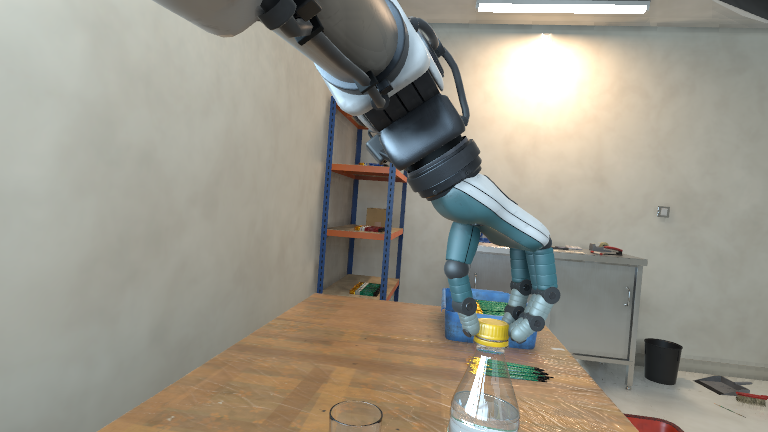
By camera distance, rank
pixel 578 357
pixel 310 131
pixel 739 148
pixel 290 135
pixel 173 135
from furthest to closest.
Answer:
pixel 739 148
pixel 578 357
pixel 310 131
pixel 290 135
pixel 173 135

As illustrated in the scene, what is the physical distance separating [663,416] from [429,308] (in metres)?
1.870

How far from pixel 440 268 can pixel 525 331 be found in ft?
10.948

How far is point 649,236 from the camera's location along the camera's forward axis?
343.8 centimetres

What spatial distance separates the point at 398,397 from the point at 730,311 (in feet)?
11.939

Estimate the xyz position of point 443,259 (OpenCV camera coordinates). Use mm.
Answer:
(506, 370, 3667)

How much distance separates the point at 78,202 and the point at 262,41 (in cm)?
108.2

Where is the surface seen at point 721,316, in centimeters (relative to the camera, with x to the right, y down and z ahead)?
(263.8, 78.5, 337.3)

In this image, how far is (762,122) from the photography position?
130.55 inches

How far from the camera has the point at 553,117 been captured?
11.577 ft

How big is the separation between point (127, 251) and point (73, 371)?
0.959 ft

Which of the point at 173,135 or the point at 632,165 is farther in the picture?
the point at 632,165

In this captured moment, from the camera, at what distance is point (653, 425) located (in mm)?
1273

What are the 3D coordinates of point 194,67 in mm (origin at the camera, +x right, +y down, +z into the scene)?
(-578, -453, 1316)

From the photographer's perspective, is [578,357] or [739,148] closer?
[578,357]

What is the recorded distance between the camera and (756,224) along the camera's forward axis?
333.1 cm

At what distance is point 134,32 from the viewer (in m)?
1.061

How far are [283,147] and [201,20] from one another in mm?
2002

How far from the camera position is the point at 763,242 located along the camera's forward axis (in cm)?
332.5

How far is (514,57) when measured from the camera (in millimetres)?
3566

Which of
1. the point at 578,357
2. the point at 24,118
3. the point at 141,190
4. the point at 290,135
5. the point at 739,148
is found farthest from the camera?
the point at 739,148

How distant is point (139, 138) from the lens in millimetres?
1107
